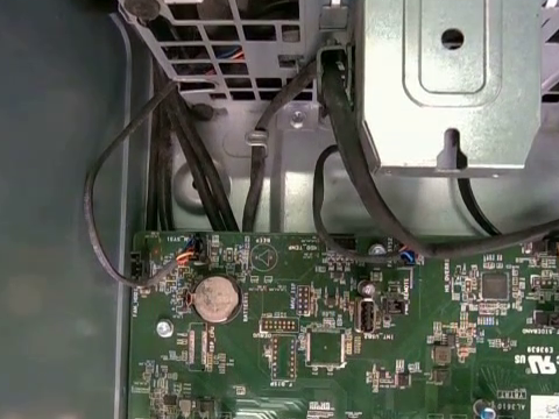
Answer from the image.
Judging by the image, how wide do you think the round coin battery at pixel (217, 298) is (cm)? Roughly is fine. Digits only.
2
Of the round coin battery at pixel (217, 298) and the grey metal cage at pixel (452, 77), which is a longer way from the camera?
round coin battery
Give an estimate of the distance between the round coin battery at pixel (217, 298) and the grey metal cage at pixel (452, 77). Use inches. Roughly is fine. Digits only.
5
